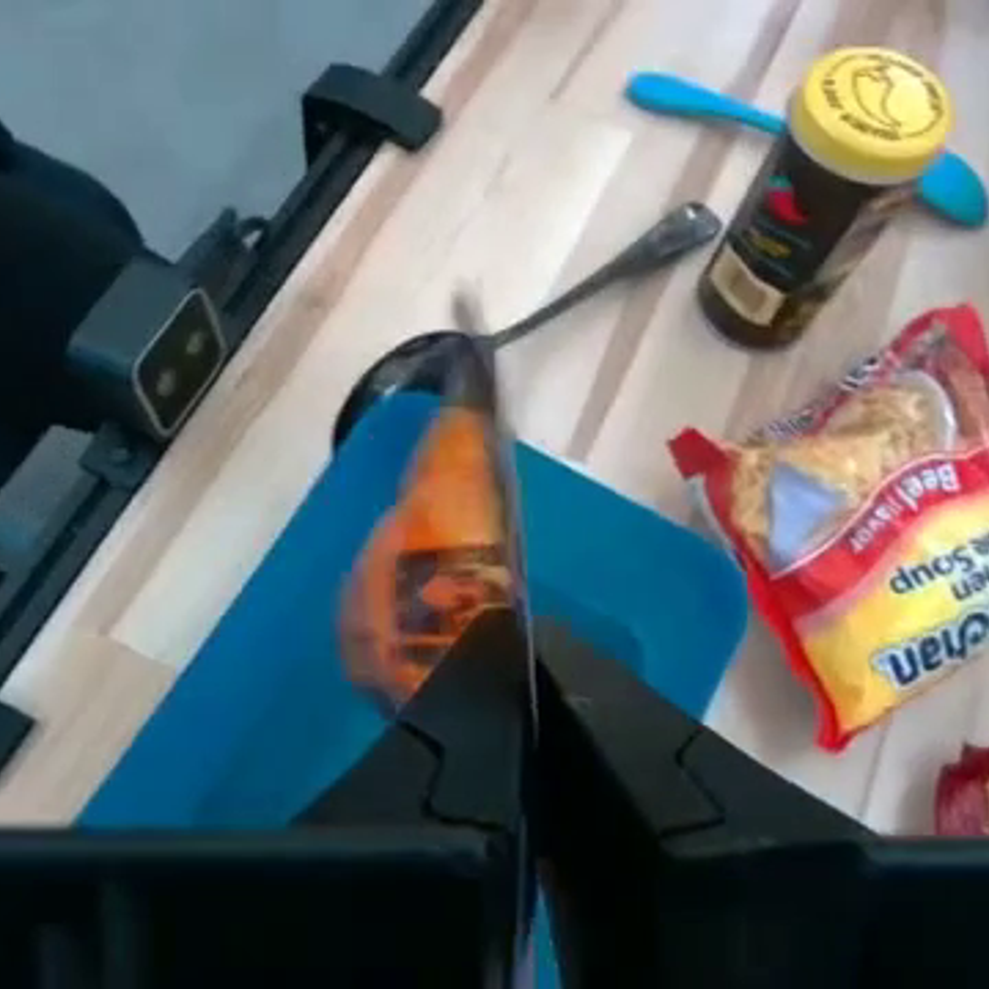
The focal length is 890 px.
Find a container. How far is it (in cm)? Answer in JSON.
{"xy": [869, 108], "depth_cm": 27.6}
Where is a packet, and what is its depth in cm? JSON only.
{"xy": [913, 526], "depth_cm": 29.2}
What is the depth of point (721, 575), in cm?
25.8
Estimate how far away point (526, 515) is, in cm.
29.5
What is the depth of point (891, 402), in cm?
32.0
